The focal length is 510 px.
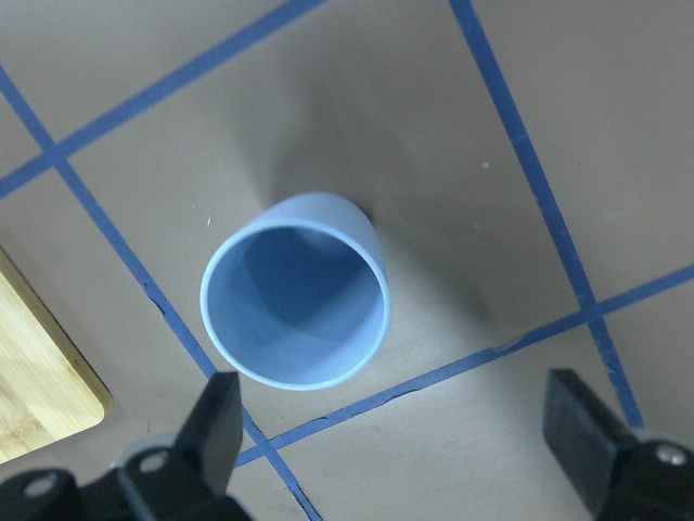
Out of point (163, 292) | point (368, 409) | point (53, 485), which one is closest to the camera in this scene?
point (53, 485)

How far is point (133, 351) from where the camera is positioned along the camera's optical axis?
0.34 meters

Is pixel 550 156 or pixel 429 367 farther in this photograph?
pixel 429 367

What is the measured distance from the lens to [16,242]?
0.31 metres

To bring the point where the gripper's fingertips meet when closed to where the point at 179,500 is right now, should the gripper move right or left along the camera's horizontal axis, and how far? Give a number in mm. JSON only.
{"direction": "left", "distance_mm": 41}

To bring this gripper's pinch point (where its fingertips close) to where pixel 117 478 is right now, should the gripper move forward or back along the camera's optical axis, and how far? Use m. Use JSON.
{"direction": "back", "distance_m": 0.064}

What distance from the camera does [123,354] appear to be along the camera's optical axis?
13.36 inches

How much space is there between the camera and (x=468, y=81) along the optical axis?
0.27m

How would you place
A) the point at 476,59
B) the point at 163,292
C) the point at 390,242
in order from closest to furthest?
the point at 476,59 < the point at 390,242 < the point at 163,292

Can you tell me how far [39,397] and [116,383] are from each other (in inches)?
2.04

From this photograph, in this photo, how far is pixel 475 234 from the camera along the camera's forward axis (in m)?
0.30

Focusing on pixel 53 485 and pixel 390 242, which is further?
pixel 390 242

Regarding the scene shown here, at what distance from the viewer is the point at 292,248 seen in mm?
303

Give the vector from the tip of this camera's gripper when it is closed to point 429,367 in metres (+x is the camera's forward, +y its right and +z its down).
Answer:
(0.171, 0.037, 0.032)

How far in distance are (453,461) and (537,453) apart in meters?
0.06

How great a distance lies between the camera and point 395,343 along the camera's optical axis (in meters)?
0.33

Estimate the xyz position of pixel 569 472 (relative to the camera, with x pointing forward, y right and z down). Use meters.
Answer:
(0.127, 0.054, 0.054)

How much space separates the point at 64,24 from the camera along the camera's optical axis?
26.8 cm

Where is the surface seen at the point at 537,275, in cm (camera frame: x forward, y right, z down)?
(30.3, 10.8, 1.0)

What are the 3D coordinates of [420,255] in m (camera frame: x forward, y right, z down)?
(0.303, 0.038, -0.002)

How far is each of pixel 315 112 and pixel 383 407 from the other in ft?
0.64

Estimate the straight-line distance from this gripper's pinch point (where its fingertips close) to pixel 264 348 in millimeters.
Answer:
93

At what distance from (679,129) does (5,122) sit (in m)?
0.37

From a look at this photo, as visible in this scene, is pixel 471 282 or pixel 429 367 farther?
pixel 429 367

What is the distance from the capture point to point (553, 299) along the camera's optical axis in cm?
30.8

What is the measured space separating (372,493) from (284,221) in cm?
25.9

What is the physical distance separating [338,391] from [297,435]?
0.158 ft
